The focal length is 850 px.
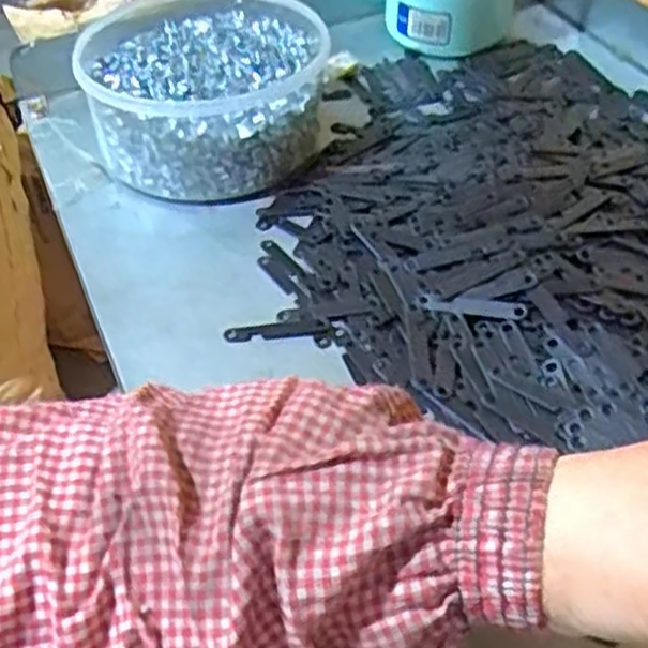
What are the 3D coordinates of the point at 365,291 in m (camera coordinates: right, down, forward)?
(0.021, -0.016, 0.432)

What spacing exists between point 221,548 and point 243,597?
0.056ft

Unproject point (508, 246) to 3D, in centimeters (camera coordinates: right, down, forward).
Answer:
(9.2, -3.9, 43.9)

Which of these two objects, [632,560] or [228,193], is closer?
[632,560]

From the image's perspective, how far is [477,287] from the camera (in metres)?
0.42

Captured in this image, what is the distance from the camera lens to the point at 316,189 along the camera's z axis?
501mm

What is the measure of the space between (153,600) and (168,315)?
0.650ft

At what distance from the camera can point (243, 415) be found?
29.6 centimetres

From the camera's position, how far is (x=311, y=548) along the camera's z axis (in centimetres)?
24.3

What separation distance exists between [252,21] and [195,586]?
402 mm

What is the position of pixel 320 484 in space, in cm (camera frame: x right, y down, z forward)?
(-0.1, 4.8, 25.2)

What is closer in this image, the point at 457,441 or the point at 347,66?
the point at 457,441

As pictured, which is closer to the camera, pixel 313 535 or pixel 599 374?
pixel 313 535

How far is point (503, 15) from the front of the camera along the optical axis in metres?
0.62

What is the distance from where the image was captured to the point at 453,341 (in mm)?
403

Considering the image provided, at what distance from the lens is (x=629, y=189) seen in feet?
1.57

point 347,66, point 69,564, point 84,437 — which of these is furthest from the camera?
point 347,66

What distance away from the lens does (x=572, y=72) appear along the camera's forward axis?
23.71 inches

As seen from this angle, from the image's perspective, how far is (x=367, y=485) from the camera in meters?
0.26

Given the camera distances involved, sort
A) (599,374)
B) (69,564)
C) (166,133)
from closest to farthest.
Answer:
(69,564), (599,374), (166,133)

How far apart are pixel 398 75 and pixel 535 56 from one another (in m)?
0.10

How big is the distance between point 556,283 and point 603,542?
201 millimetres

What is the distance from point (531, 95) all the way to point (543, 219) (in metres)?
0.16
